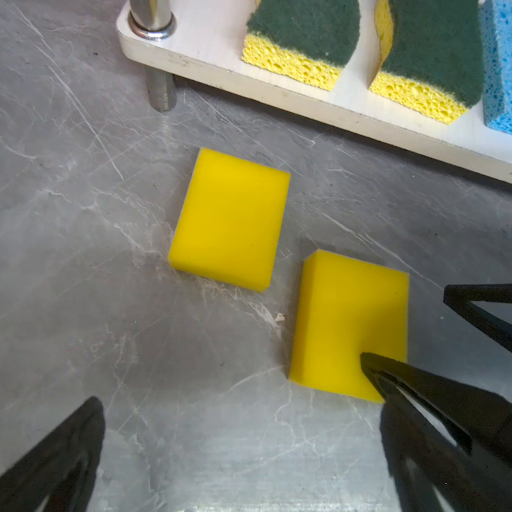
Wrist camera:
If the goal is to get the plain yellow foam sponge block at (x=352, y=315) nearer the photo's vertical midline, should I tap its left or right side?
Right.
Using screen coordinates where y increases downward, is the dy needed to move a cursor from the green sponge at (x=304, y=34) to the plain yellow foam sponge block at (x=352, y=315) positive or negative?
Positive.
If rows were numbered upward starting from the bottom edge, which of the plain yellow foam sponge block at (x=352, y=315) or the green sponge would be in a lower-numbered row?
The plain yellow foam sponge block.
